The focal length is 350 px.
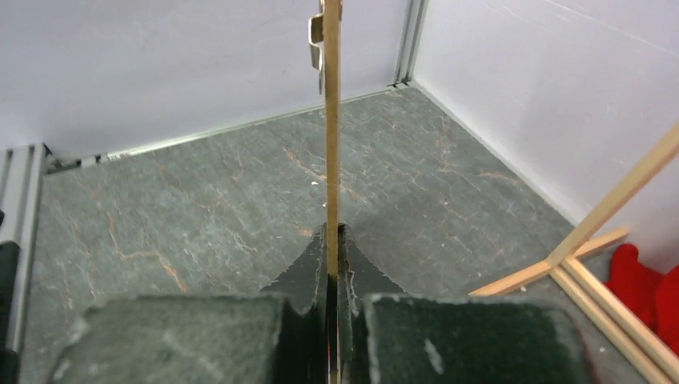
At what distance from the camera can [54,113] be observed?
563mm

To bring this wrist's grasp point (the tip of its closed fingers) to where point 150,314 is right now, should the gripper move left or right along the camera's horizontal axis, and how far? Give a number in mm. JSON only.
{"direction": "left", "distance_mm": 16}

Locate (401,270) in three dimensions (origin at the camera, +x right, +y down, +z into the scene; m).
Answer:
(0.083, 0.100, 0.447)

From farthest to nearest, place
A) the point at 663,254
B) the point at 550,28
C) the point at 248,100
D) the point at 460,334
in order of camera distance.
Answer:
1. the point at 248,100
2. the point at 550,28
3. the point at 663,254
4. the point at 460,334

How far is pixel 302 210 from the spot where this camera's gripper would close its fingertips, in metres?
0.364

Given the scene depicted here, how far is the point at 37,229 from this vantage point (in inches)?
18.47

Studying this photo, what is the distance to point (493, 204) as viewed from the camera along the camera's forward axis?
1.742 ft

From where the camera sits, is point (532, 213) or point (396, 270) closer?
point (396, 270)

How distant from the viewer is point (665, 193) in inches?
16.40

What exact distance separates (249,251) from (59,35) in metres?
0.421

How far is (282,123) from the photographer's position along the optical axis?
0.647 m

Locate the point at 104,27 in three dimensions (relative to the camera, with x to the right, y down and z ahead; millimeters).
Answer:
(-348, -248, 512)

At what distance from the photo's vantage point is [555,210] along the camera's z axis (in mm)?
527

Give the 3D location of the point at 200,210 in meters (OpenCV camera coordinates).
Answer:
(-0.199, 0.026, 0.501)

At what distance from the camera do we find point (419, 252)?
18.40 inches

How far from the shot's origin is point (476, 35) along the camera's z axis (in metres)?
0.608

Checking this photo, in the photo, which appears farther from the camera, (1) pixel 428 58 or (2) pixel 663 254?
(1) pixel 428 58

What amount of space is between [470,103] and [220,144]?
47.1 centimetres

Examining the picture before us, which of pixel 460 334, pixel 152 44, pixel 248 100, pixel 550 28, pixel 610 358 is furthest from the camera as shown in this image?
pixel 248 100

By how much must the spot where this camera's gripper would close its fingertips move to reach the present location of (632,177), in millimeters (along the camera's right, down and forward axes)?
(275, -32, 167)

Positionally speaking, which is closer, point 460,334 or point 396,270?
point 460,334

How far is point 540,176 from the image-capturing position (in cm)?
56.5

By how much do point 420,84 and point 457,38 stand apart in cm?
14.1

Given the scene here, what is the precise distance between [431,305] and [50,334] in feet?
1.619

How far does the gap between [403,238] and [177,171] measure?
1.208ft

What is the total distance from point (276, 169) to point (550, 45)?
1.472 feet

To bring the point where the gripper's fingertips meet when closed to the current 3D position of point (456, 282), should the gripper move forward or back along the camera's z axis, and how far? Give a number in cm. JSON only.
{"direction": "forward", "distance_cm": 29.0}
